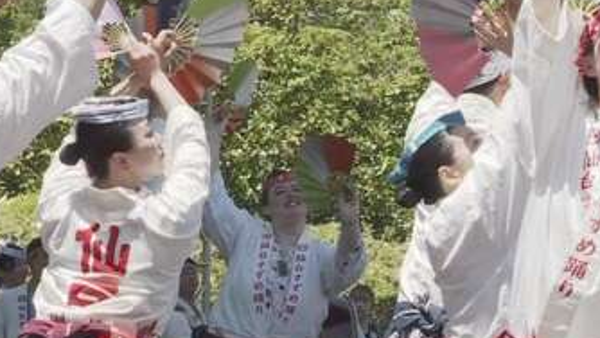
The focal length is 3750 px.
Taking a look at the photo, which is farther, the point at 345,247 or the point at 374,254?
the point at 374,254

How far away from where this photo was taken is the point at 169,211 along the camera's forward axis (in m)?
12.1

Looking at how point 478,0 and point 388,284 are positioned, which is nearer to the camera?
point 478,0

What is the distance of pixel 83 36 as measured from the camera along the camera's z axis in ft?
31.3

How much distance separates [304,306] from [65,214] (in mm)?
5229

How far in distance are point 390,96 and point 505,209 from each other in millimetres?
35460

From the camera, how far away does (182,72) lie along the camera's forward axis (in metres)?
14.5

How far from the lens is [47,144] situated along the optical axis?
1598 inches

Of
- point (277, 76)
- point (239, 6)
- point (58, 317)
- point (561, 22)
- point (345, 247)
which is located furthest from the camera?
point (277, 76)

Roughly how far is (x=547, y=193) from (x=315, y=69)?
3657 centimetres

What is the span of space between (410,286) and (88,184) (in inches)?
109

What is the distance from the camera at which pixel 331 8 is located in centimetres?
5142

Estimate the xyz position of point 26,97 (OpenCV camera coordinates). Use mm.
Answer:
(-685, -177, 9372)

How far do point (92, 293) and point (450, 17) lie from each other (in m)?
1.83

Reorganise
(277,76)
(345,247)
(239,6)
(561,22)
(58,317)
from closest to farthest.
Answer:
(561,22) < (58,317) < (239,6) < (345,247) < (277,76)

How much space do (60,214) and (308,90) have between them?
33.7 metres

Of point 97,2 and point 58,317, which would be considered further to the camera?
point 58,317

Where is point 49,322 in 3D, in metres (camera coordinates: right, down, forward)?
(-0.83, 0.51, 12.46)

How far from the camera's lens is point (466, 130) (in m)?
12.9

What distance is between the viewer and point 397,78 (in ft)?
157

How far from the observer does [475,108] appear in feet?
44.4

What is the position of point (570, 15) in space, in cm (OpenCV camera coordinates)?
(69, -39, 957)

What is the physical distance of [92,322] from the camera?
40.3 feet
